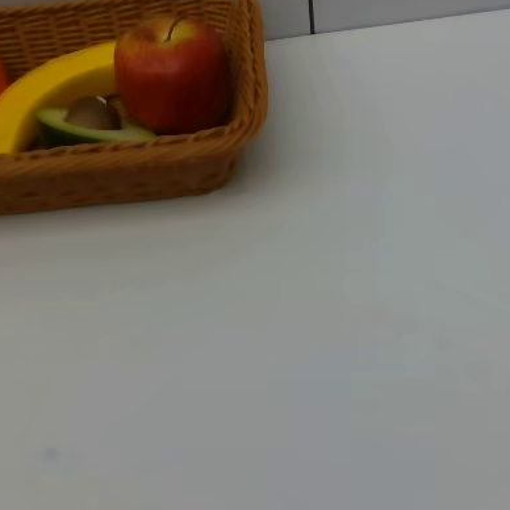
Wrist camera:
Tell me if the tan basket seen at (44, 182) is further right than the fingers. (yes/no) no
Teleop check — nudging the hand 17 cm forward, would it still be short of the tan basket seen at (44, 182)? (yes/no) yes
